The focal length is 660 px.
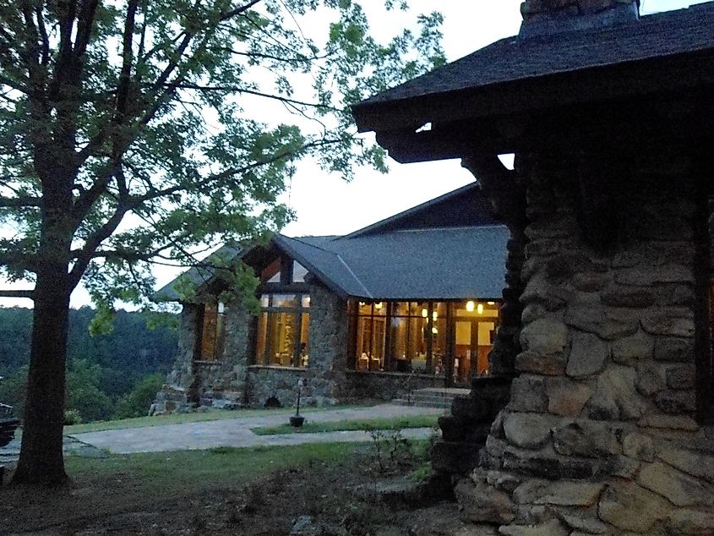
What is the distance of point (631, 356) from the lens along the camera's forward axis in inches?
144

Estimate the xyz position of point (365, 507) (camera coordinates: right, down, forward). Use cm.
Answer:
(7, 187, 512)

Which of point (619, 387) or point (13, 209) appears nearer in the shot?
point (619, 387)

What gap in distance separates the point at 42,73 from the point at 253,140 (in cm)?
236

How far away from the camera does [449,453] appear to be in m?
5.46

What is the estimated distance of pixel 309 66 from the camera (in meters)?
8.61

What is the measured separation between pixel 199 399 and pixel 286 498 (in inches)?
649

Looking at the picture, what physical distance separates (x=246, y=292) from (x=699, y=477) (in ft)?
22.9

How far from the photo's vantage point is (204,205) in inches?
315

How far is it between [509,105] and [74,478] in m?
7.14

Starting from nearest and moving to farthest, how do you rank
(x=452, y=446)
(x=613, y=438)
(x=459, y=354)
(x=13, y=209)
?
(x=613, y=438) < (x=452, y=446) < (x=13, y=209) < (x=459, y=354)

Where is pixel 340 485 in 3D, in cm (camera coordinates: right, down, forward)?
(-17, 221, 668)

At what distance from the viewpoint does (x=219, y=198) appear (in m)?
7.81

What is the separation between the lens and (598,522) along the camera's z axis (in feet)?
11.1

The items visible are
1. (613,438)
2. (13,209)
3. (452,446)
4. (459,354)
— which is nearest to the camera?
(613,438)

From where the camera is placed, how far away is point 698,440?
11.4 ft

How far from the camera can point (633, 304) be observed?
3729 millimetres

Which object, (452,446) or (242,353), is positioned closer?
(452,446)

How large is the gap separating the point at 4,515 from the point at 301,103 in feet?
18.7

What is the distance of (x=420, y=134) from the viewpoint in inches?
170

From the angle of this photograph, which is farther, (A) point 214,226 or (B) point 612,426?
(A) point 214,226

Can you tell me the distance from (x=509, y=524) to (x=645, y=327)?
132 centimetres

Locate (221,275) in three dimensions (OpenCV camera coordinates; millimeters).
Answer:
(-1895, 101, 9219)
